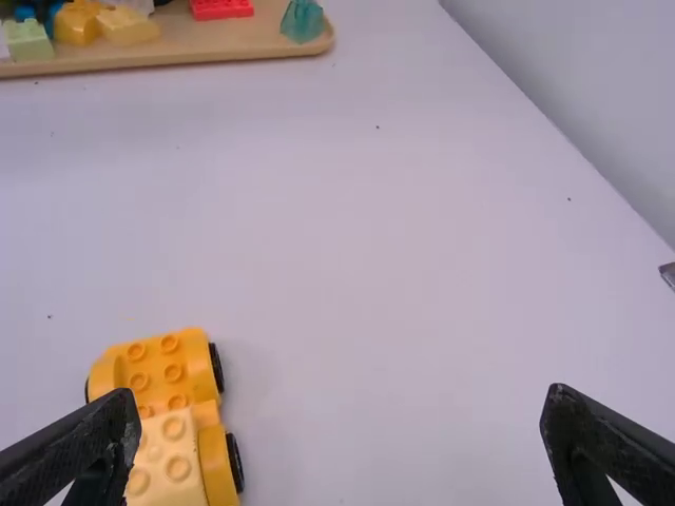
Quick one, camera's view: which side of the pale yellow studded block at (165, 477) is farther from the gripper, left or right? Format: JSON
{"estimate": "left"}
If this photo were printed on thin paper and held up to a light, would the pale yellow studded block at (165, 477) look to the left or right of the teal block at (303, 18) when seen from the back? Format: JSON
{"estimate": "right"}
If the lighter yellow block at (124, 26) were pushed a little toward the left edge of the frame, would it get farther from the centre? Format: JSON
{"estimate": "yes"}
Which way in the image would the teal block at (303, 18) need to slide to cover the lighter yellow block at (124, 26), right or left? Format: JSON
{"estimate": "left"}
